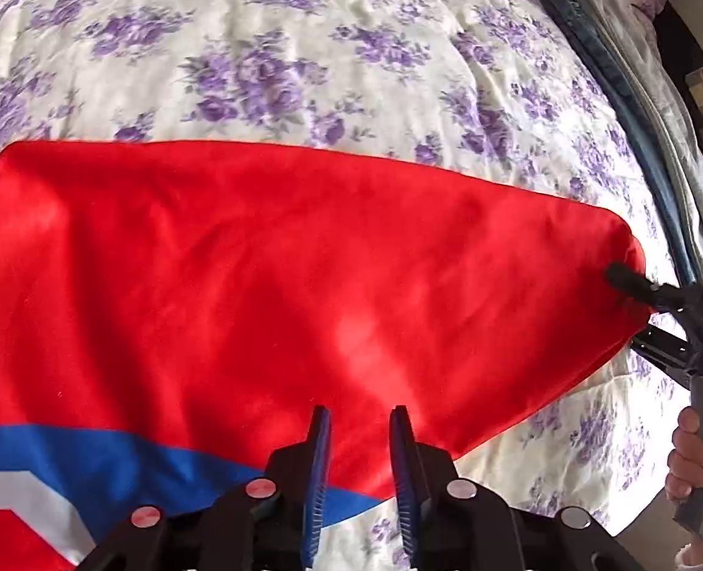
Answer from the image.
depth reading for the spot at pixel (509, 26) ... 0.292 metres
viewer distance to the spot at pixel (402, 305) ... 0.178 metres
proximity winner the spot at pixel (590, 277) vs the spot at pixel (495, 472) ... the spot at pixel (495, 472)
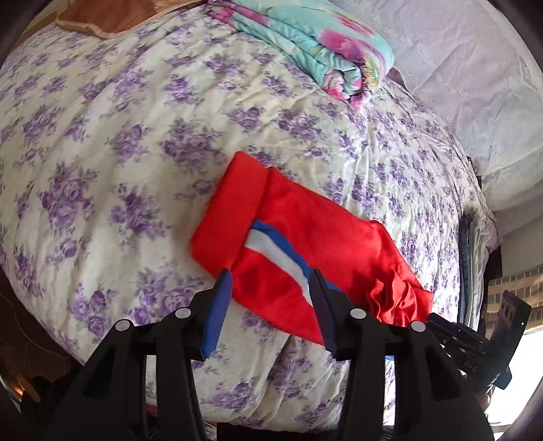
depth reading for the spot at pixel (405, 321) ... 0.265 metres
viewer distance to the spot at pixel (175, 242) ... 0.176 metres
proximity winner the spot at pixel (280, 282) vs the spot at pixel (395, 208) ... the spot at pixel (280, 282)
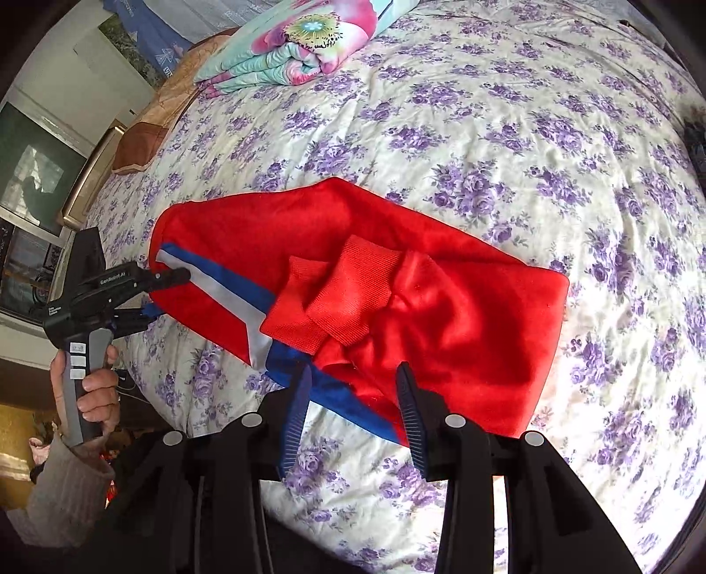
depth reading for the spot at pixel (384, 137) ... 0.265 metres
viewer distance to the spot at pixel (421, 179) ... 0.239 metres
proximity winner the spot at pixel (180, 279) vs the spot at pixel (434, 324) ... the spot at pixel (434, 324)
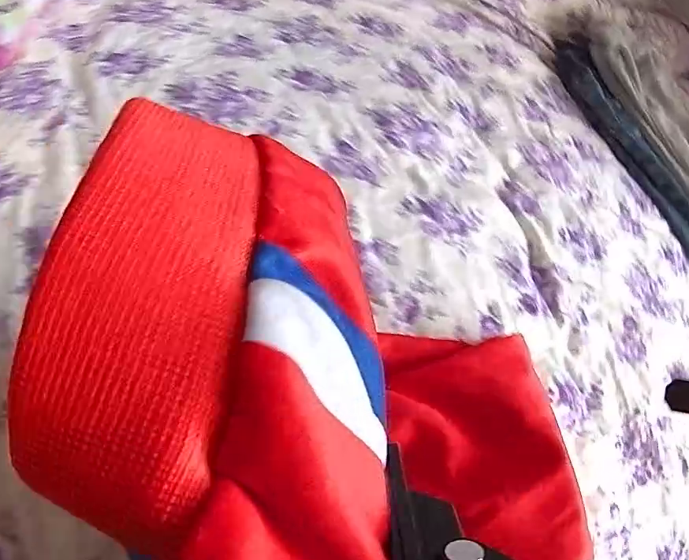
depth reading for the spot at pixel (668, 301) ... 0.407 metres
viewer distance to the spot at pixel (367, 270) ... 0.306 metres
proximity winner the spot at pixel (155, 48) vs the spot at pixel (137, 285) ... the spot at pixel (137, 285)
